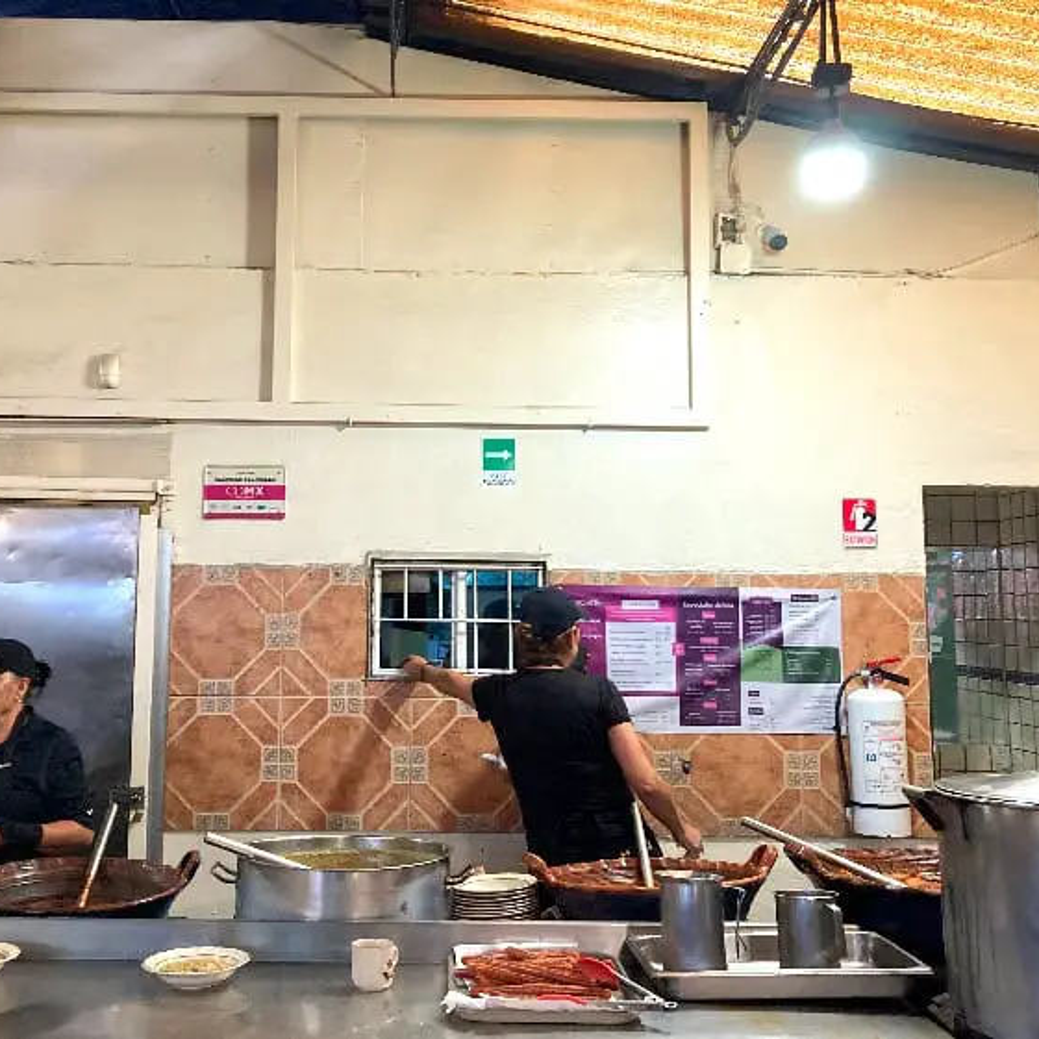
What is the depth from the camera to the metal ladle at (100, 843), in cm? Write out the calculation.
Edges: (133, 786), (77, 907)
True span parallel to the image plane ≈ 28.6 cm
Span in the image = √((133 − 77)² + (907 − 786)²) = 133 px
Focal length ≈ 1060 px
Distance = focal length × true span / span in the image = 1060 × 28.6 / 133 = 227.9 cm
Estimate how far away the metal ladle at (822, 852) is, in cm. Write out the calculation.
Edges: (739, 819), (904, 889)
True span parallel to the image plane ≈ 34.4 cm
Span in the image = √((904 − 739)² + (889 − 819)²) = 179 px
Distance = focal length × true span / span in the image = 1060 × 34.4 / 179 = 203.7 cm
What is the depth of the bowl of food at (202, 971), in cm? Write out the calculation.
Edges: (141, 963), (249, 963)
True span parallel to the image plane ≈ 17.9 cm
Span in the image = 249 − 141 = 108 px
Distance = focal length × true span / span in the image = 1060 × 17.9 / 108 = 175.7 cm
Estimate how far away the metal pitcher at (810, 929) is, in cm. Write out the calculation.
Edges: (810, 889), (810, 968)
True span parallel to the image plane ≈ 13.1 cm
Span in the image = 968 − 889 = 79 px
Distance = focal length × true span / span in the image = 1060 × 13.1 / 79 = 175.8 cm
